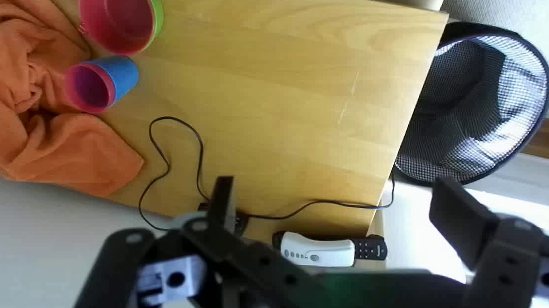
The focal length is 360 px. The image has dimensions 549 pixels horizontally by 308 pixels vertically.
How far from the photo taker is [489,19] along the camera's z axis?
115.4 centimetres

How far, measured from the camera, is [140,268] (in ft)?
0.31

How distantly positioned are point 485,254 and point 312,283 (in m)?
0.05

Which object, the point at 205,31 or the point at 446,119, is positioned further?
the point at 446,119

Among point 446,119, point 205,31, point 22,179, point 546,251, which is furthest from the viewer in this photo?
point 446,119

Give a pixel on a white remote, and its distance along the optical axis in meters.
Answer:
[317,250], 0.645 meters

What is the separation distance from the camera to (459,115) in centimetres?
99.9

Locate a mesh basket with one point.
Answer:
(468, 102)

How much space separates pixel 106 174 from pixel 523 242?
2.341 ft

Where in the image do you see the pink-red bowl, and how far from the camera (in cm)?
(116,13), 57.0 cm

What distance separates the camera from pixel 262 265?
0.09 m

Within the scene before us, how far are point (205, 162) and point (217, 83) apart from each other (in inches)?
6.37

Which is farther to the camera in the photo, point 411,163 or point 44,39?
point 411,163

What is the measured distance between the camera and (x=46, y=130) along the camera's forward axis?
63.5 centimetres

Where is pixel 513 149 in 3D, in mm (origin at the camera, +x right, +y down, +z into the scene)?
(584, -10, 912)

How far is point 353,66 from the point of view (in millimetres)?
540

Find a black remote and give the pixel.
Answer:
(371, 247)

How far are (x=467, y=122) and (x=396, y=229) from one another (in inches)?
13.77

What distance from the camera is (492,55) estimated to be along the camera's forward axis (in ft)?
3.02

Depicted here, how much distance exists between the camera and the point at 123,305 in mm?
80

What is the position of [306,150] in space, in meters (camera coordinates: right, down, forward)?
(0.054, -0.006, 0.627)
